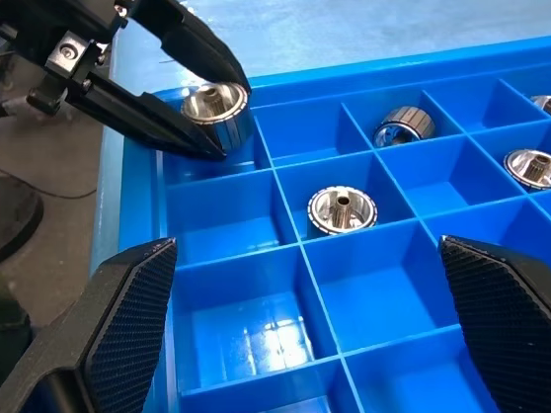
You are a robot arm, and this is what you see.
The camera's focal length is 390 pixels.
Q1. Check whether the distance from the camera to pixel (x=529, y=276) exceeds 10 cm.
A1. Nope.

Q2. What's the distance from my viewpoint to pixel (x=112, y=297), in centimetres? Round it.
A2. 7 cm.

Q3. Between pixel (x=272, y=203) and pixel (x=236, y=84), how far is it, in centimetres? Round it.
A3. 7 cm.

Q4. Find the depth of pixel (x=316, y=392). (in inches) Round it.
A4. 6 in.

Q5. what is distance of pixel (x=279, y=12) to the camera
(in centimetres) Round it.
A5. 45 cm.

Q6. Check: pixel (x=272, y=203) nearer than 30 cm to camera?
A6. Yep.

